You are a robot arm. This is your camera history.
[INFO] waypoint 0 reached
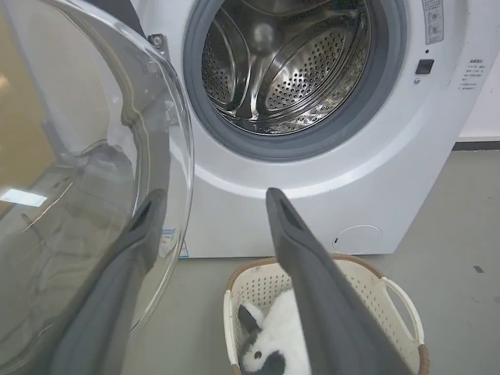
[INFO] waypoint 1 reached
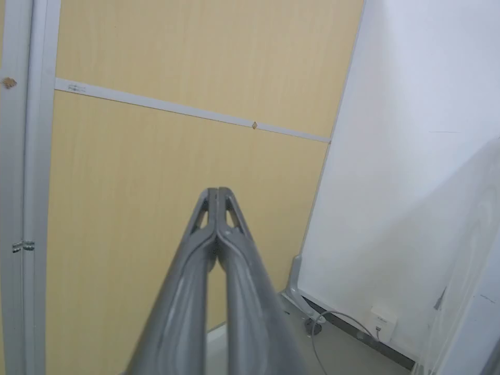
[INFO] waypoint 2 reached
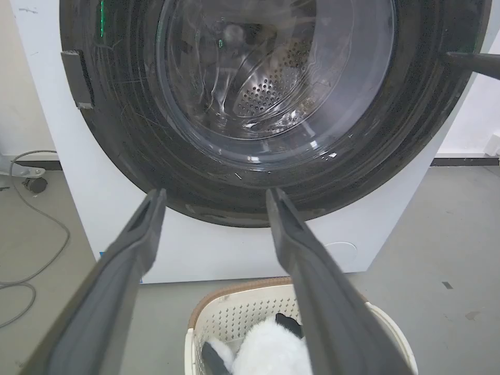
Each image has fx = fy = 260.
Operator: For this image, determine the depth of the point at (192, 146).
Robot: 37.1 centimetres
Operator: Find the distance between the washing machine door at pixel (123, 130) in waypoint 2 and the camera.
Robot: 30.6 centimetres
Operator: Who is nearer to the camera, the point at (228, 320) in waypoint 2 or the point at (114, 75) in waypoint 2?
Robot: the point at (114, 75) in waypoint 2
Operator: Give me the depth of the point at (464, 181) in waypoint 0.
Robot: 95.9 centimetres
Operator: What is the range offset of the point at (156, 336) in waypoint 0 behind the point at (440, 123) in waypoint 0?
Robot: 8.4 centimetres
